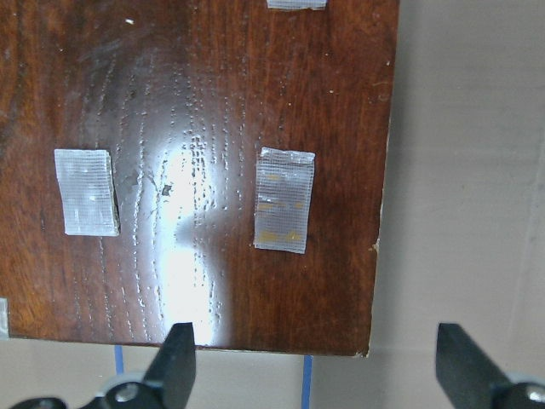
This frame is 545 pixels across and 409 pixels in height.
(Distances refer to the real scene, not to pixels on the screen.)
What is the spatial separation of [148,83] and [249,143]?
2.65 inches

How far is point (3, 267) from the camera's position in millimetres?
263

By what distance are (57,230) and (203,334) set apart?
0.12 meters

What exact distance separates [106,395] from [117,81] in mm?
185

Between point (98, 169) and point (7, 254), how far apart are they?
8.9cm

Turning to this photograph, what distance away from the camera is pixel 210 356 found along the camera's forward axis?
0.51 metres

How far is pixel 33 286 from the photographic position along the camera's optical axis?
10.43 inches

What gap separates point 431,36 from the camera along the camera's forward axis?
15.88 inches

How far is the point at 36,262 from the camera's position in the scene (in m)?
0.26

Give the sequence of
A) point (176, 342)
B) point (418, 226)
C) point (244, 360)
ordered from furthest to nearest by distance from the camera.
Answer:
point (244, 360), point (418, 226), point (176, 342)

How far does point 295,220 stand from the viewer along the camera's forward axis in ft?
0.80

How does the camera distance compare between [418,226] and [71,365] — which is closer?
[418,226]

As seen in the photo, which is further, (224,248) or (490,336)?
(490,336)

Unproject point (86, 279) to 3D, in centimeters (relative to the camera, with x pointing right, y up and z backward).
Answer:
(-12.7, -5.0, -26.2)

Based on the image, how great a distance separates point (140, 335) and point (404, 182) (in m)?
0.31

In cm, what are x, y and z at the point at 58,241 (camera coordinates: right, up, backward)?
(-14.3, -2.5, -25.7)

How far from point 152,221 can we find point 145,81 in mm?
85

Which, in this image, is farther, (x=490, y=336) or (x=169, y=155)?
(x=490, y=336)

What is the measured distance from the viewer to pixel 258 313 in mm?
263

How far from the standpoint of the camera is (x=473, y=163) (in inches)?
17.14

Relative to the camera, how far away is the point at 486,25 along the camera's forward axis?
0.40m

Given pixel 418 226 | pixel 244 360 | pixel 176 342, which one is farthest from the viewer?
pixel 244 360

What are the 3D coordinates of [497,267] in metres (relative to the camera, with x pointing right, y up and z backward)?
(0.257, -0.075, -0.467)
